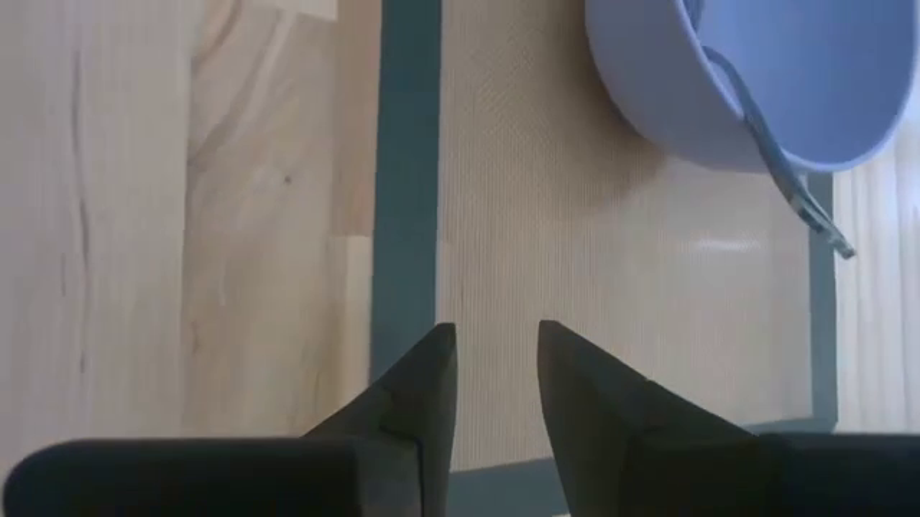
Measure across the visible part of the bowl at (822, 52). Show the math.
True span: about 12.4 cm
Opposite edges: (605, 86), (910, 86)
Span in pixels = 910 - 605 = 305 px
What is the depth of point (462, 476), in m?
0.183
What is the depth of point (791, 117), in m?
0.208
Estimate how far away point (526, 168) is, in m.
0.203
